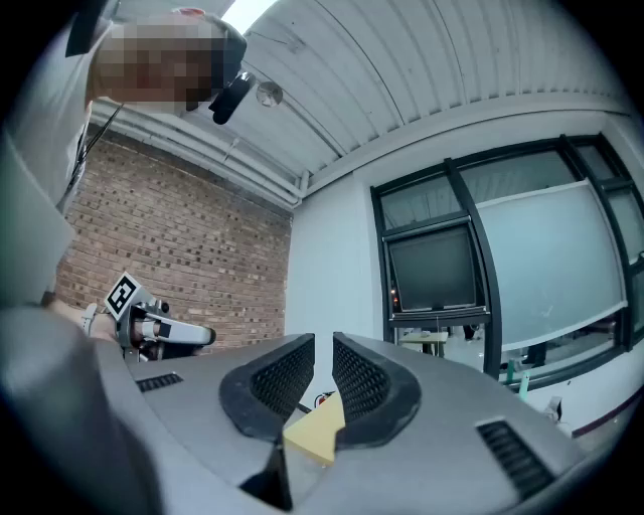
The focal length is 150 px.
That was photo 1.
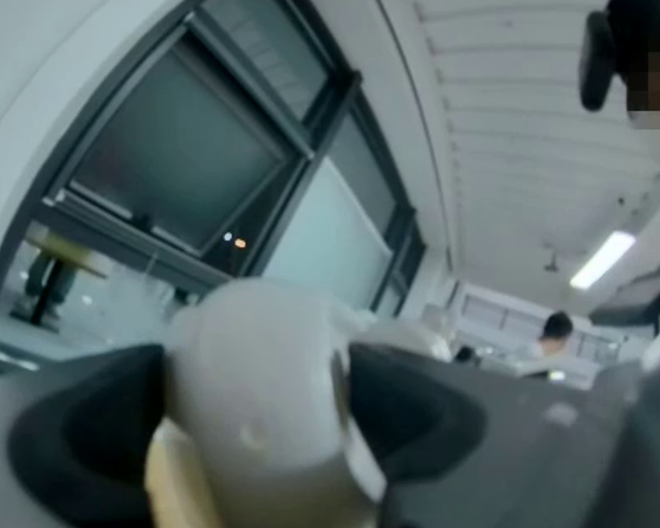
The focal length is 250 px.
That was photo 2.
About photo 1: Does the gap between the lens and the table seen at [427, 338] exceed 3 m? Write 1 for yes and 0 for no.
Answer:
0
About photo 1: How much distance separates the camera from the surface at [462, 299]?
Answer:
~1.11 m
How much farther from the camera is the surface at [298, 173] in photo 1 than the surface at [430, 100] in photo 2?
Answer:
0.37 m
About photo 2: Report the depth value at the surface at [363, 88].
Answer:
~1.48 m
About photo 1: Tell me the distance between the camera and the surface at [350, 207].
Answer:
~1.53 m
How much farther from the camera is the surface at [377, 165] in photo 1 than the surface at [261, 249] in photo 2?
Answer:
0.32 m
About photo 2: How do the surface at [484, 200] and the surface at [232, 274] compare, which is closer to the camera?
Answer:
The surface at [232, 274]
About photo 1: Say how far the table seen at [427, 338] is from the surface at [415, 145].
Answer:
~2.20 m
